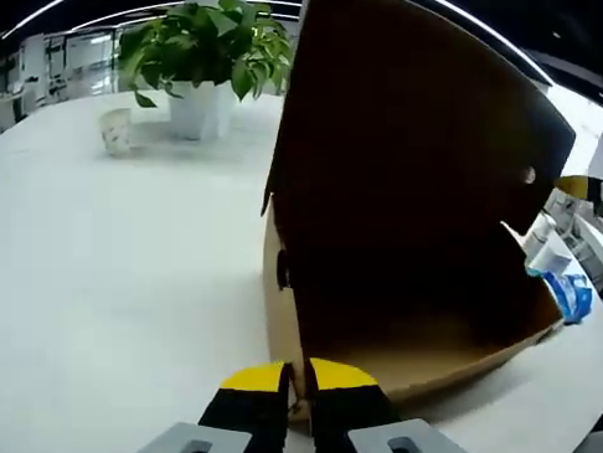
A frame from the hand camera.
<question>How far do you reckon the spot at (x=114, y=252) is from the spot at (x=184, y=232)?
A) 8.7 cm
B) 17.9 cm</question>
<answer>A) 8.7 cm</answer>
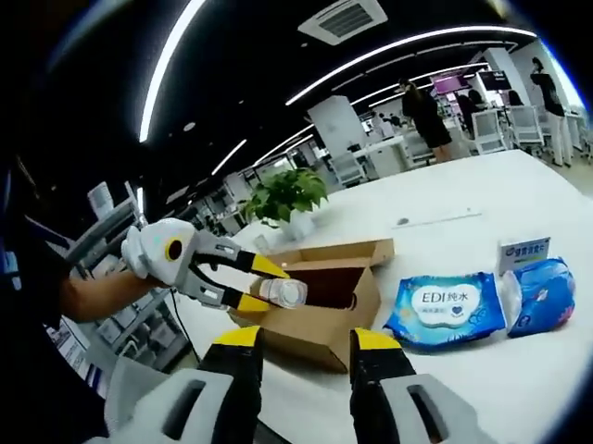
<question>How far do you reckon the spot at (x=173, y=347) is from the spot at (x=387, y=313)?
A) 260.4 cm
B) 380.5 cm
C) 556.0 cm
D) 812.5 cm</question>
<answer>A) 260.4 cm</answer>
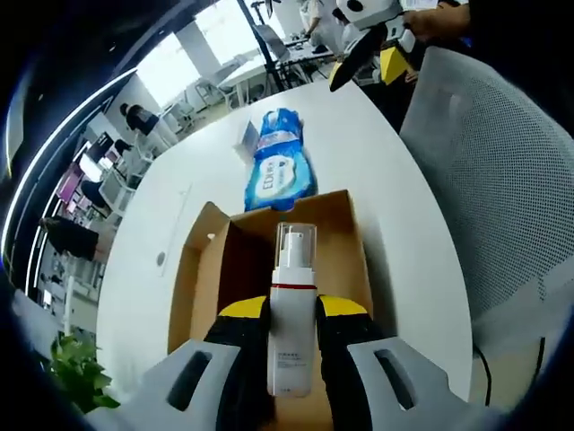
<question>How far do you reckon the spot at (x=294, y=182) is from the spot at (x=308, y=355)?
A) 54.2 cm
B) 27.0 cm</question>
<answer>B) 27.0 cm</answer>
